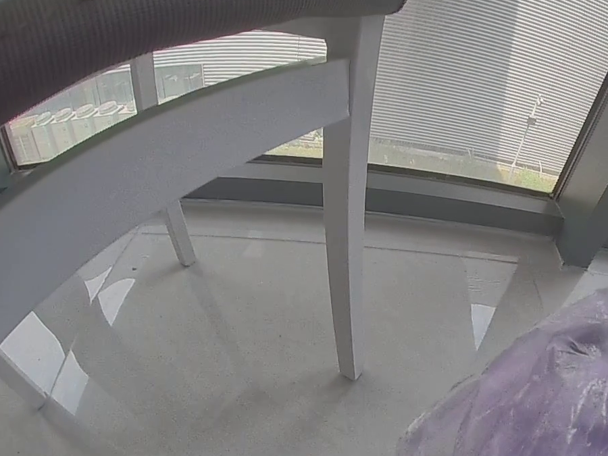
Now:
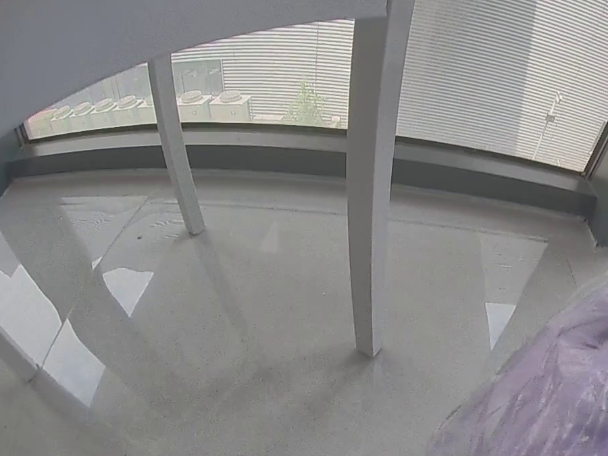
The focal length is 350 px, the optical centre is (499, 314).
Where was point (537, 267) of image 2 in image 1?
[507, 288]
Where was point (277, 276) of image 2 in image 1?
[265, 305]
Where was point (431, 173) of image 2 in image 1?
[404, 200]
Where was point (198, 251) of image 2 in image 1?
[190, 282]
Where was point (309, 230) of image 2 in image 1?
[293, 259]
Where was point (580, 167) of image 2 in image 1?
[550, 185]
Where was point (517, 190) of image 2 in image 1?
[488, 214]
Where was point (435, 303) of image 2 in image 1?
[410, 327]
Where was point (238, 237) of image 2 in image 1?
[226, 267]
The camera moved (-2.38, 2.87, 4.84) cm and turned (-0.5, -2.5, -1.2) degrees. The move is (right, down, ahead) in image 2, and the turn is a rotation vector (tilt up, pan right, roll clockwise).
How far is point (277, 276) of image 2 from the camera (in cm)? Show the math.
In image 1: (265, 305)
Lens distortion: too large to triangulate
Depth ~ 43.8 cm
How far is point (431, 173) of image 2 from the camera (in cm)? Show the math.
In image 1: (404, 200)
Lens distortion: too large to triangulate
Depth ~ 62.1 cm
